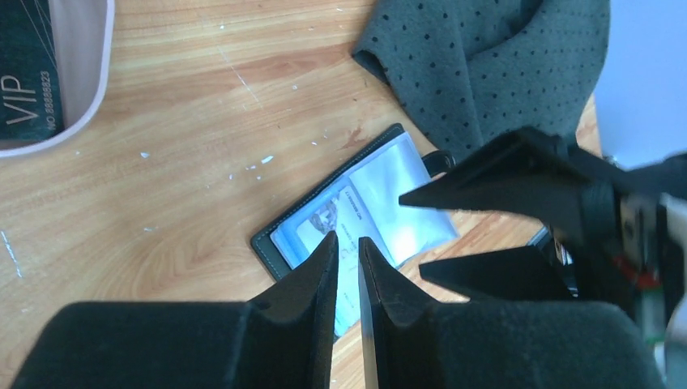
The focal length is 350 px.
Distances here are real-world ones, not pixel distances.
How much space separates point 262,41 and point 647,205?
21.7cm

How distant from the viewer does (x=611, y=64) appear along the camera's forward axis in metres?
0.589

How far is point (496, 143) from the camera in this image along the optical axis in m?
0.197

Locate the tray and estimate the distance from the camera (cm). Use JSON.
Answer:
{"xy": [82, 73], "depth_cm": 16.4}

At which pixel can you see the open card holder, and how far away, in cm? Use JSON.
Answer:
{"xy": [388, 189], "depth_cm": 28.1}

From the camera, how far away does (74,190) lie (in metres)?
0.168

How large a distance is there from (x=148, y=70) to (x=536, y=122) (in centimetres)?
36.7

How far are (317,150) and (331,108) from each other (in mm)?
34

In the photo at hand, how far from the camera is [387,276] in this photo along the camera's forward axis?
98mm

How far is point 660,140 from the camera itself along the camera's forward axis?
23.12 inches

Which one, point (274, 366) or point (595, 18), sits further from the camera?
point (595, 18)

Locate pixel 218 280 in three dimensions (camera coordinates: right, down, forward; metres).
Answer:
(-0.079, 0.050, 0.211)

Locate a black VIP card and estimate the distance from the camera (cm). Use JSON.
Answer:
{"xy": [26, 73], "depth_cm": 14.4}

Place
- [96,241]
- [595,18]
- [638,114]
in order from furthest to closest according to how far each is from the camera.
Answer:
[638,114] → [595,18] → [96,241]

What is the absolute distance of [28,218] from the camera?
0.158m

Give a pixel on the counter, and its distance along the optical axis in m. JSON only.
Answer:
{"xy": [178, 186], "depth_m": 0.196}

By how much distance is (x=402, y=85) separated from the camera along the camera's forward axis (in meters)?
0.284

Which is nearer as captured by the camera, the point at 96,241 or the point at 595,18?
the point at 96,241

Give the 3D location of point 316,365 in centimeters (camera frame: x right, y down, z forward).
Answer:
(-0.7, 3.5, 7.2)

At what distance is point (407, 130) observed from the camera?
0.309 m

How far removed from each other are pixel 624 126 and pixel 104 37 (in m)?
0.758
